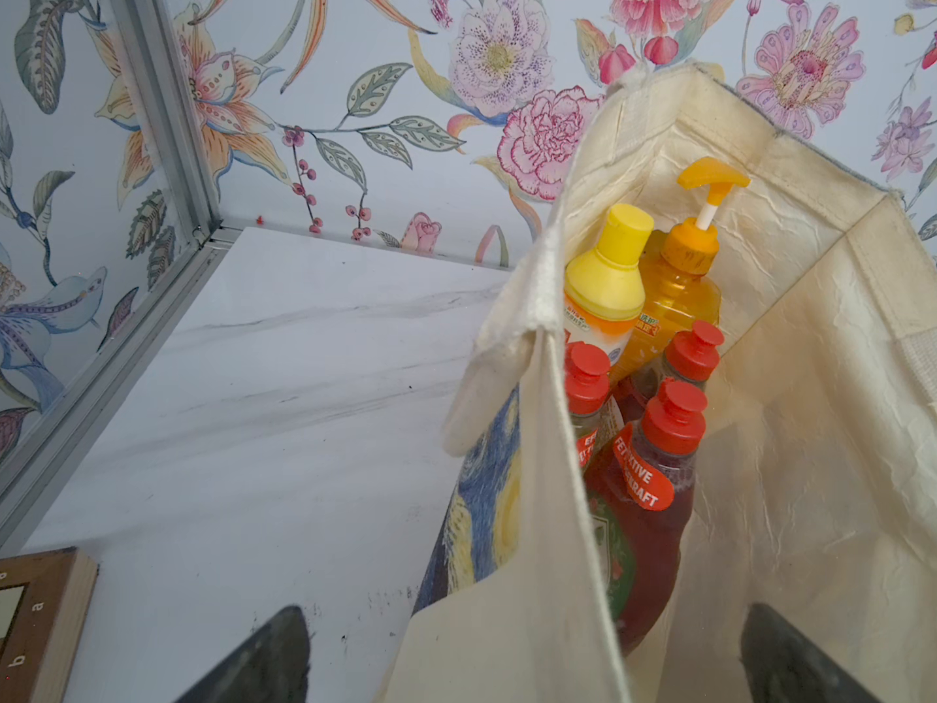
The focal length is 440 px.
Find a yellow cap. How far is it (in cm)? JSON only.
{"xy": [627, 230], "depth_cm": 24.8}
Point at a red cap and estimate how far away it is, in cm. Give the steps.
Pixel: (675, 426)
Endpoints: (660, 449), (693, 384)
Apparent size = √((693 - 660)² + (449 - 384)²) = 73 px
Actual size ≈ 3.3 cm
Distance from the camera = focal length · actual size / apparent size = 440 · 3.3 / 73 = 19.9 cm
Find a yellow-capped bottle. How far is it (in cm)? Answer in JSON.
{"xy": [684, 298], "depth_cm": 30.7}
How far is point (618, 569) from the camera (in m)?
0.230
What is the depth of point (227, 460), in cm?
35.6
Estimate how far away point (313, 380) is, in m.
0.427
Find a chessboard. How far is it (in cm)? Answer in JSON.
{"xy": [17, 627], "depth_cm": 23.5}
